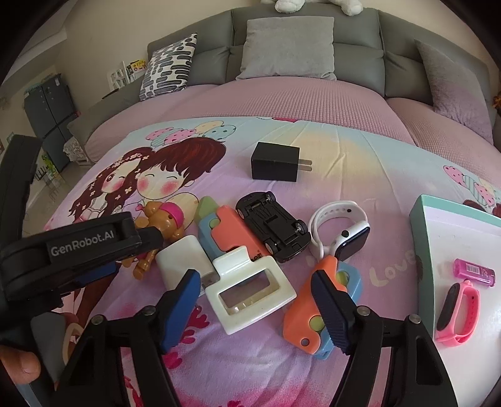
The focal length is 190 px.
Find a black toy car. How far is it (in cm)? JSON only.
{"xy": [284, 235], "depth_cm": 14.2}
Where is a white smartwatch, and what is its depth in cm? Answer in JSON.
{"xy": [352, 239], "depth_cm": 12.7}
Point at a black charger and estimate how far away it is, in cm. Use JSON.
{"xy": [272, 161], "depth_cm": 19.6}
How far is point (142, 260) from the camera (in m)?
0.142
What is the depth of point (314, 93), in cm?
42.7
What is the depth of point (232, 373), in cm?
10.4
